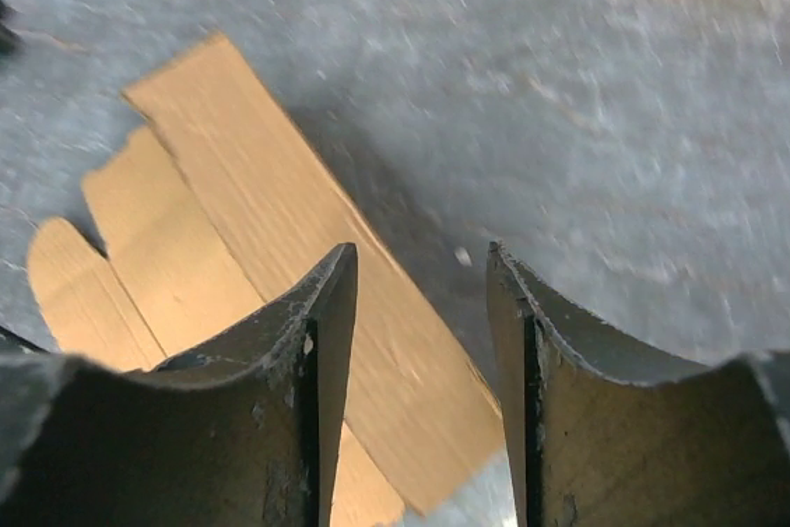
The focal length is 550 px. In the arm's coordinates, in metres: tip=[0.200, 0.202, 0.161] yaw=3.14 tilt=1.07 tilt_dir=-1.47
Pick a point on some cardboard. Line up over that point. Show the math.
Cardboard: at (217, 206)
Going straight down, the gripper lands at: (475, 275)
Gap right in the image ≈ -0.090 m
Gap up in the image ≈ 0.025 m
Image right, in the arm's axes = (cos(yaw), sin(yaw)) = (cos(3.14), sin(3.14)) = (-1.000, 0.002)
Image up, in the arm's axes = (-sin(yaw), cos(yaw)) = (-0.002, -1.000)
Move = gap right × image right + gap up × image up = -0.090 × (-1.000, 0.002) + 0.025 × (-0.002, -1.000) = (0.090, -0.025) m
Goal = tip + move = (0.200, 0.202) + (0.090, -0.025) = (0.290, 0.177) m
Distance to move = √(0.090² + (-0.025)²) = 0.093 m
Lined up already (within 0.02 m)? 0.093 ≥ 0.02, so no
